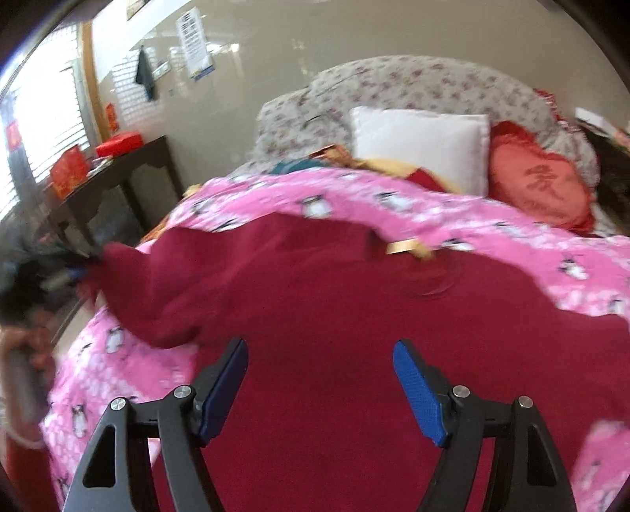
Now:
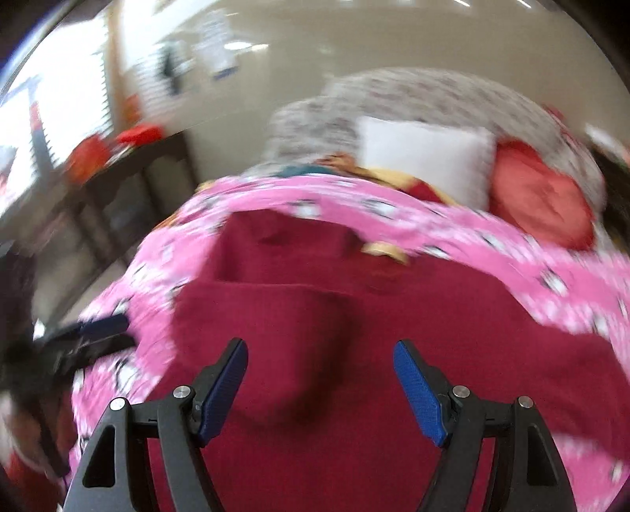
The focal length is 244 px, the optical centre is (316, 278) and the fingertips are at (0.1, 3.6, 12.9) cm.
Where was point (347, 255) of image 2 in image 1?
[366, 254]
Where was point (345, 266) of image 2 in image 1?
[364, 265]
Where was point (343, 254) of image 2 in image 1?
[362, 253]
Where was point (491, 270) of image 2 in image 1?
[516, 261]
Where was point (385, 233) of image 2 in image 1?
[402, 228]
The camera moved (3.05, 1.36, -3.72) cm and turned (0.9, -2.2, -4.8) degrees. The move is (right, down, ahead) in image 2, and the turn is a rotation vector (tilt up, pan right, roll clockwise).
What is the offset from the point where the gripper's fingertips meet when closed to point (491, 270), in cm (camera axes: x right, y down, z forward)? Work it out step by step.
Same point in image 1: (516, 261)
Lens distortion: too large to triangulate
Depth by eye: about 25.0 cm
Right of the camera: about 22.1 cm
Down from the camera: about -1.1 cm
From the fingertips = (right, down, depth) - fingertips = (22.1, -1.1, 25.0) - (0.1, 3.6, 12.9) = (22.0, -4.7, 12.1) cm
Is that point where the fingertips would close? no
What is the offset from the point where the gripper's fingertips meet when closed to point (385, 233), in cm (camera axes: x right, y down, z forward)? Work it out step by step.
Same point in image 1: (402, 228)
Lens distortion: too large to triangulate
Depth by eye: about 33.2 cm
Right of the camera: about 9.8 cm
Down from the camera: about -6.4 cm
From the fingertips = (right, down, depth) - fingertips = (9.8, -6.4, 33.2) - (0.1, 3.6, 12.9) = (9.7, -10.0, 20.3) cm
Is that point where the fingertips would close? no
